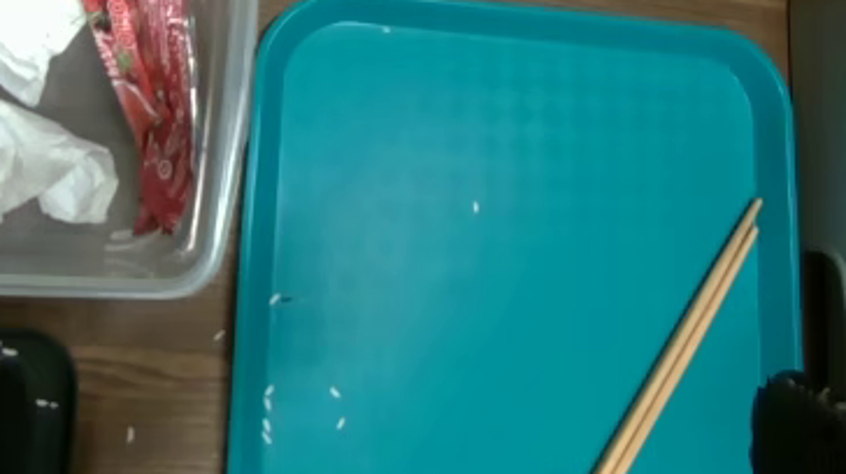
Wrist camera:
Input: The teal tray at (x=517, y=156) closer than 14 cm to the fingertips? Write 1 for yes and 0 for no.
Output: 0
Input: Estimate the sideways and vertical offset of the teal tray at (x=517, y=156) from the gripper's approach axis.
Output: right by 6.3 cm; down by 11.4 cm
